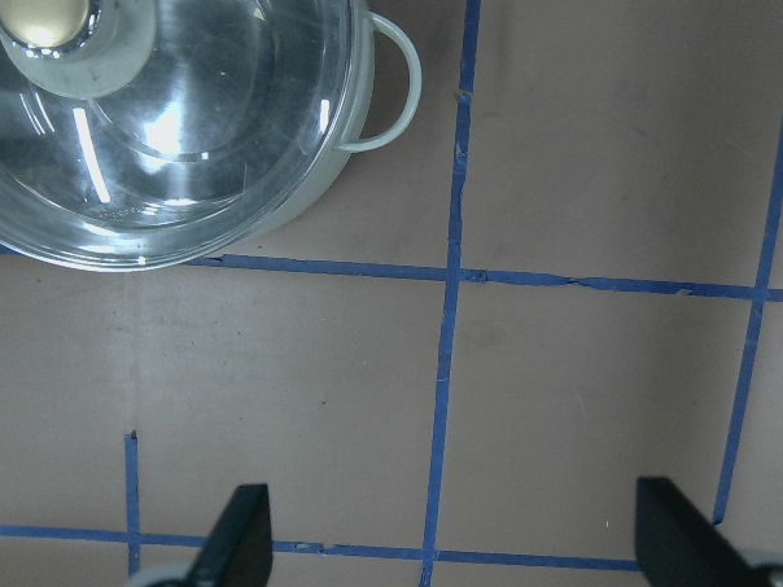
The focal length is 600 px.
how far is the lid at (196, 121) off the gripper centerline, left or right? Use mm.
128 mm left, approximately.
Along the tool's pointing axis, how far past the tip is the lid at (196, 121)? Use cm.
About 18.8 cm.
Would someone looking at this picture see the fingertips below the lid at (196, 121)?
Yes.
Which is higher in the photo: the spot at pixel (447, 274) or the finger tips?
The spot at pixel (447, 274) is higher in the photo.
